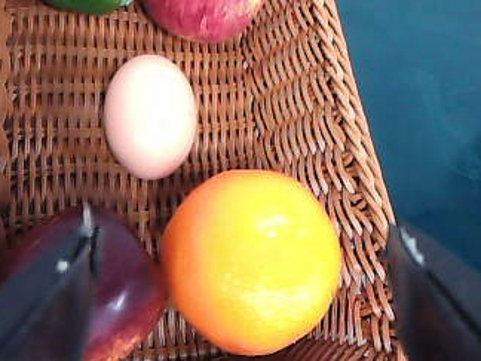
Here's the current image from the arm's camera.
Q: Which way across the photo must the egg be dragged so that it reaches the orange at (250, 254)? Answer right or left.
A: Right.
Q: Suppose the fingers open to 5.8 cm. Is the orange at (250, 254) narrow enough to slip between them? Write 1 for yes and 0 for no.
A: 0
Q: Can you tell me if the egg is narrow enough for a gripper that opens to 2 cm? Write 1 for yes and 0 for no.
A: 0
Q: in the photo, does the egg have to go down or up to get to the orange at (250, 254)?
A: Down.
